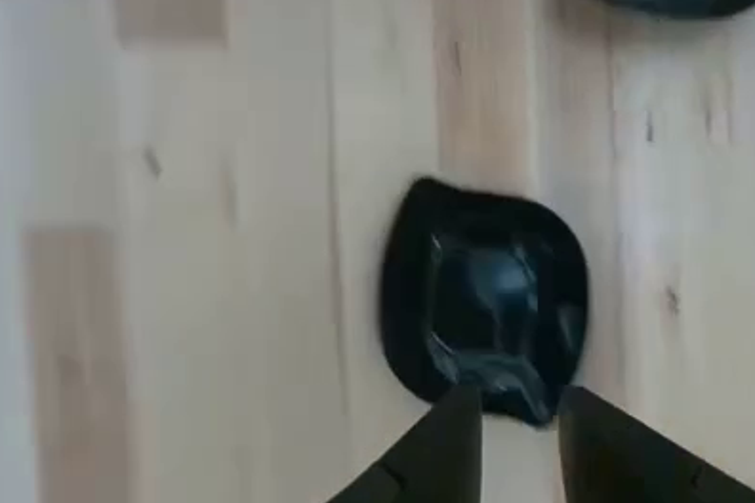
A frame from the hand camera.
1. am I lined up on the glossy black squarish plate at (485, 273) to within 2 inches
yes
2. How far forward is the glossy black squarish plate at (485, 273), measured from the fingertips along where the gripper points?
0.148 metres in the pointing direction.
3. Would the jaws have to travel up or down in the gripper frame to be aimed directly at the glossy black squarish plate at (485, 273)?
The gripper should go down.
